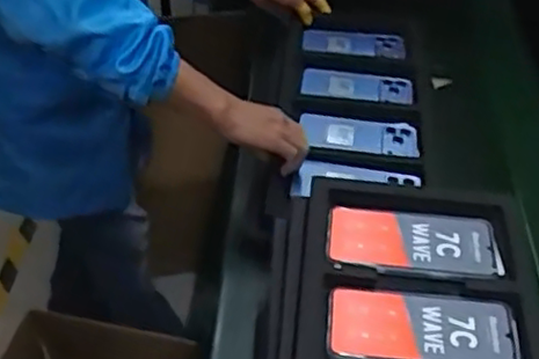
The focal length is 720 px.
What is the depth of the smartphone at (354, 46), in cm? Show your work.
Edge pixels: (302, 39), (406, 48)
Physical size parallel to the image plane ~ 16.8 cm
Size in pixels = sqrt((406 - 302)**2 + (48 - 39)**2) = 104 px
Distance from the camera = focal length * physical size / size in pixels = 720 * 16.8 / 104 = 116.3 cm
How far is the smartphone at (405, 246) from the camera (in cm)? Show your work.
Edge pixels: (327, 235), (499, 251)
Physical size parallel to the image plane ~ 17.3 cm
Size in pixels = sqrt((499 - 327)**2 + (251 - 235)**2) = 173 px
Distance from the camera = focal length * physical size / size in pixels = 720 * 17.3 / 173 = 72.0 cm
